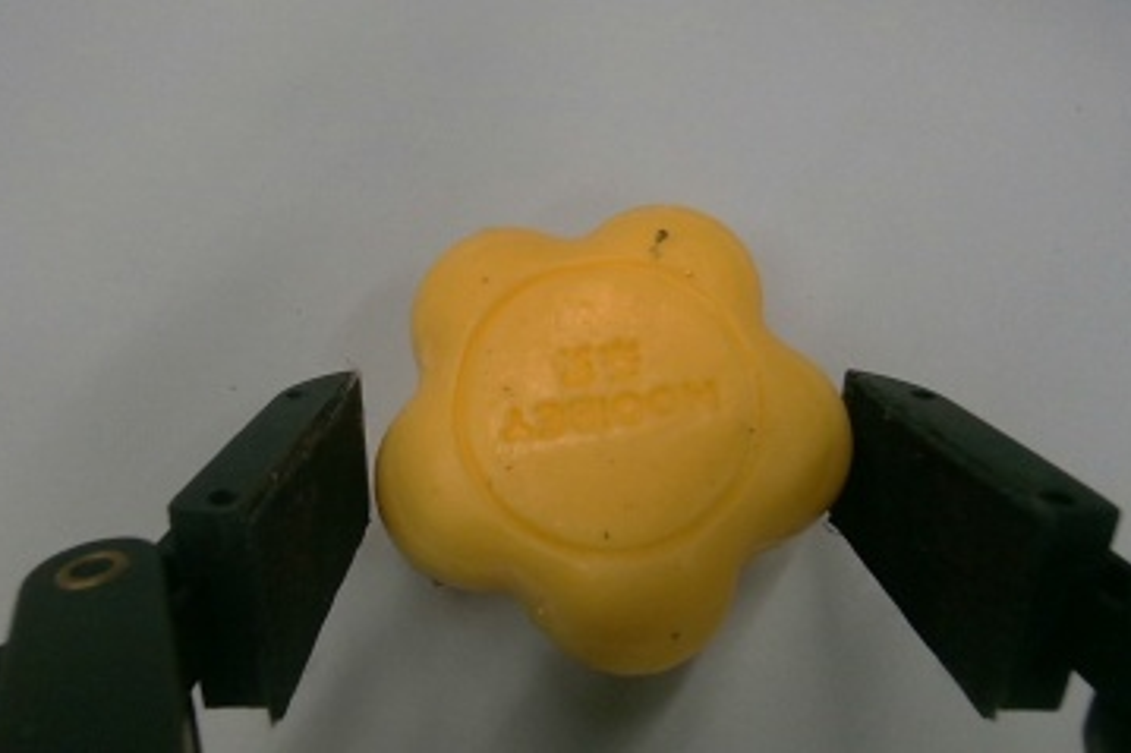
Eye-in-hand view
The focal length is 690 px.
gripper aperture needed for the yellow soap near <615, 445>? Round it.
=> 6 centimeters.
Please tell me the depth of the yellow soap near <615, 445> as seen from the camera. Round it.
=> 8 centimeters.
